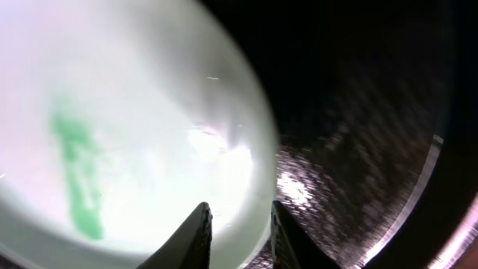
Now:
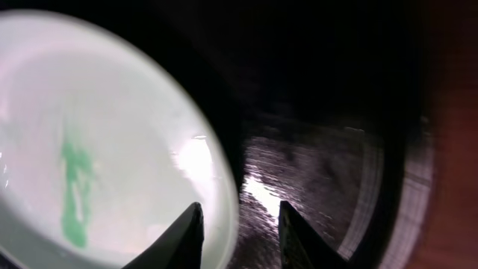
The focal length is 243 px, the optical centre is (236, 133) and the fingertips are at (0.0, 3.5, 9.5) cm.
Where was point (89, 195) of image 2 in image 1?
[95, 175]
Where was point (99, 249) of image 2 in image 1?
[119, 240]
